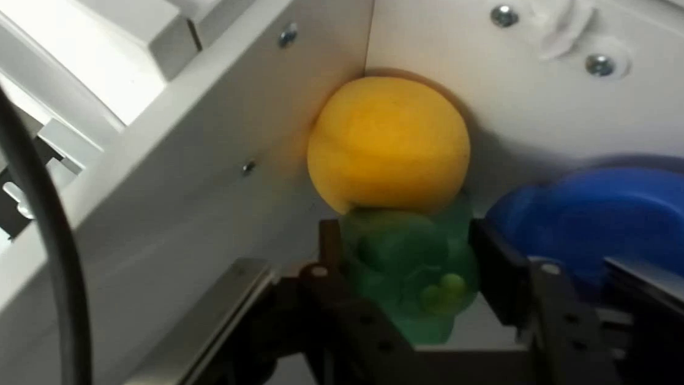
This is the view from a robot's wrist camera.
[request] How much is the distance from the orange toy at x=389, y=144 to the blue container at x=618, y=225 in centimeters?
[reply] 7.5
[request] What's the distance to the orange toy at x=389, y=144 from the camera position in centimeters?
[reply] 15.8
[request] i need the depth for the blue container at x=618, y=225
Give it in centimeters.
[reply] 13.8
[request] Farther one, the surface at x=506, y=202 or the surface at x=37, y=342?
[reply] surface at x=506, y=202
